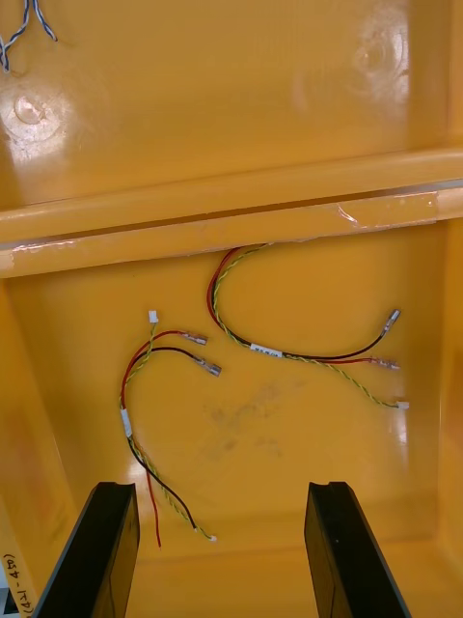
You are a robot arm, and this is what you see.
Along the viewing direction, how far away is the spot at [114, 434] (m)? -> 0.297m
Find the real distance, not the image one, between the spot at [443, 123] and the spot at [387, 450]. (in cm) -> 23.5cm
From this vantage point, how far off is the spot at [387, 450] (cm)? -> 29.8cm
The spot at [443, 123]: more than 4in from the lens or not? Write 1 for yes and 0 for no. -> 1
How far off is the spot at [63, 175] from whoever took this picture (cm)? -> 24.0cm
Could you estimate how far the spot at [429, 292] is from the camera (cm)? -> 26.2cm
